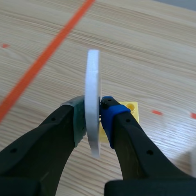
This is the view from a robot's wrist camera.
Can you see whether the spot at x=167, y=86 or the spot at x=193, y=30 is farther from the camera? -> spot at x=193, y=30
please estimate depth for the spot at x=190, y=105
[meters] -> 0.255
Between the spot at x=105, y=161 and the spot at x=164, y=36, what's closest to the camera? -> spot at x=105, y=161
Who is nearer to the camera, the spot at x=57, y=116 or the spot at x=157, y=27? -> spot at x=57, y=116
